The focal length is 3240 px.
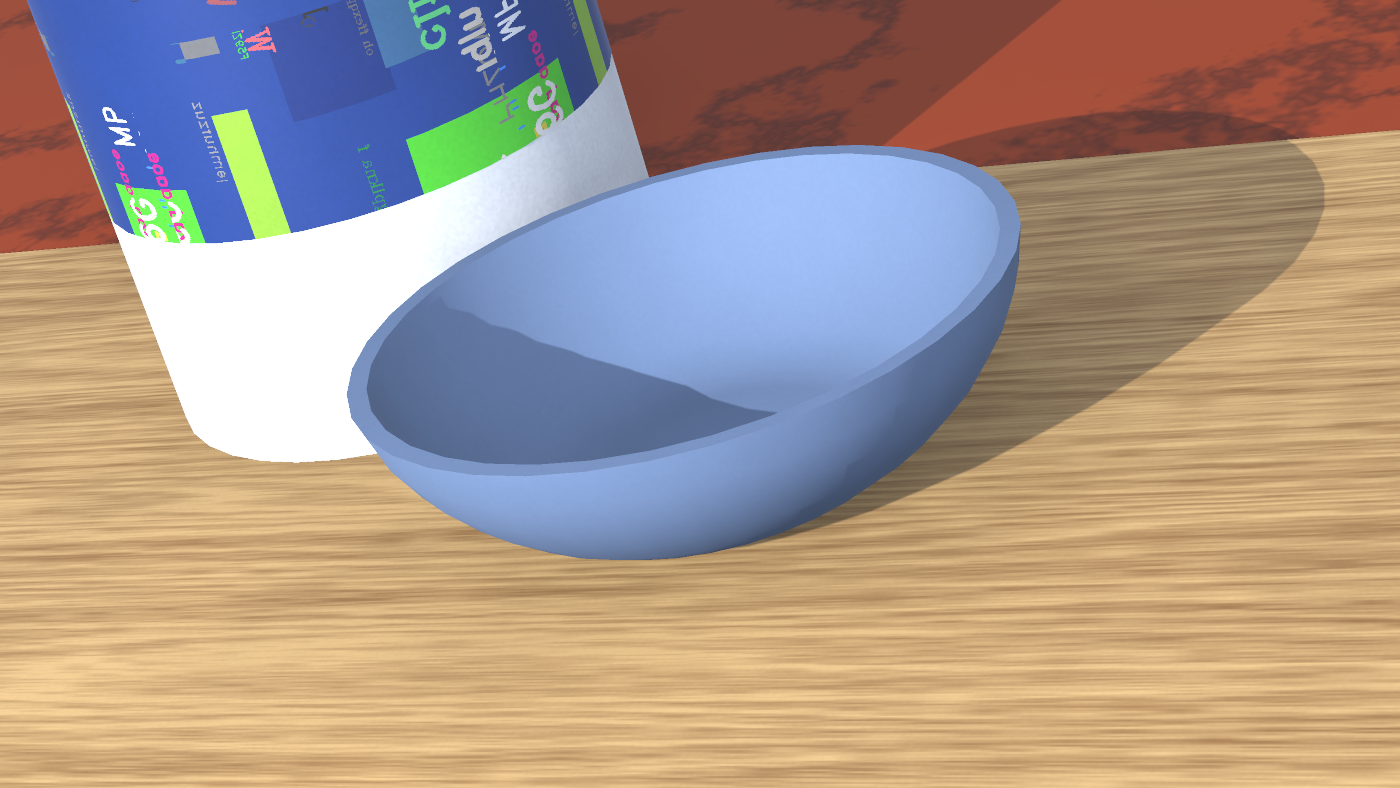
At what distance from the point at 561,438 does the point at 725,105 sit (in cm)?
14.6

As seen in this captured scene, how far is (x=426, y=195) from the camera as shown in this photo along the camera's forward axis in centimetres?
50.3

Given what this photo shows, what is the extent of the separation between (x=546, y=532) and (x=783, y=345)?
76 millimetres

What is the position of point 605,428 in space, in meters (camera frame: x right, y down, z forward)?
(-0.014, 0.005, 0.495)

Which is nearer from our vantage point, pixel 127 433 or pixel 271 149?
pixel 271 149

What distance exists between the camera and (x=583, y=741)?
422 mm

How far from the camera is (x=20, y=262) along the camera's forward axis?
647 mm

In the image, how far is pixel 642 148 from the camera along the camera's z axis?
2.014 ft

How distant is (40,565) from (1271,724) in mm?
218

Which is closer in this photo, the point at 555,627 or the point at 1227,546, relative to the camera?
the point at 1227,546

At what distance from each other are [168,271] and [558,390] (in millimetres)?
69

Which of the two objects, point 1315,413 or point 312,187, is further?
point 312,187

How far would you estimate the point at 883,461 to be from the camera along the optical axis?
0.440 meters

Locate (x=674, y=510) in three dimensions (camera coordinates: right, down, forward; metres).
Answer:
(-0.003, 0.015, 0.429)

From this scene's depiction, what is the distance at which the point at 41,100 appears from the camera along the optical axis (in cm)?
74.6

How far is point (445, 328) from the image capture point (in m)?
0.495

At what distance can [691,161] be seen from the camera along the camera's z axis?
60.1 centimetres
